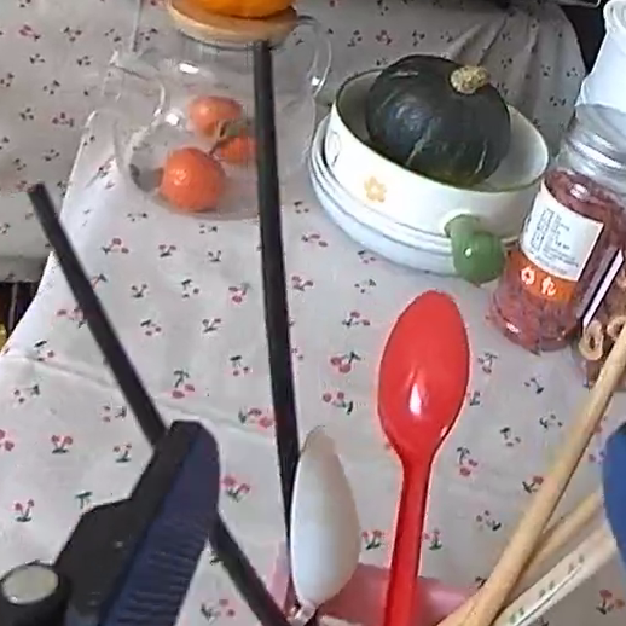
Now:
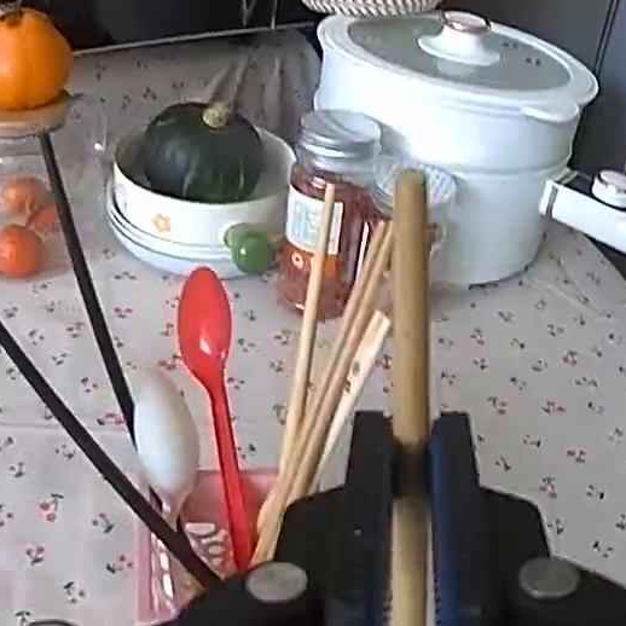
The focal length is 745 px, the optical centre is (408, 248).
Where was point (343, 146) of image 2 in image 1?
[619, 156]
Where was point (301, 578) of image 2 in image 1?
on the gripper
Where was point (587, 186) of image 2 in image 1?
out of view
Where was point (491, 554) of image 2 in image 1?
on the gripper
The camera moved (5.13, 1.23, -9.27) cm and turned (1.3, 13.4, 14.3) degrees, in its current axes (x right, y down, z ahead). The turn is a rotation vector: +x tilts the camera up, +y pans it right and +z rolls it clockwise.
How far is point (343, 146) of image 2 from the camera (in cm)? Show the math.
In image 1: (619, 156)
Lens distortion: too large to triangulate
Estimated depth ≈ 48.9 cm
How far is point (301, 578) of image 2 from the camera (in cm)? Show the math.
In image 1: it moves with the camera, so can't triangulate
Estimated depth ≈ 7.6 cm
